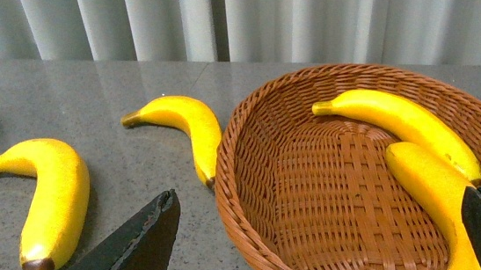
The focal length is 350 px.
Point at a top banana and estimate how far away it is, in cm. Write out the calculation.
Location: (391, 112)
Endpoints: (337, 96), (474, 155)
Size in the image = sqrt((474 - 337)**2 + (155 - 96)**2) = 149 px
Physical size ~ 15.9 cm
Depth = focal length * physical size / size in the image = 350 * 15.9 / 149 = 37.3 cm
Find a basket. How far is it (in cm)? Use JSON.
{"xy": [315, 213], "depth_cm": 29.9}
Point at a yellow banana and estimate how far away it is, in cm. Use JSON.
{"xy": [54, 224], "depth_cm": 26.0}
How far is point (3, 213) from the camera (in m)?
0.32
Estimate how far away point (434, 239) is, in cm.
27.3
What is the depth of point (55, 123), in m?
0.45
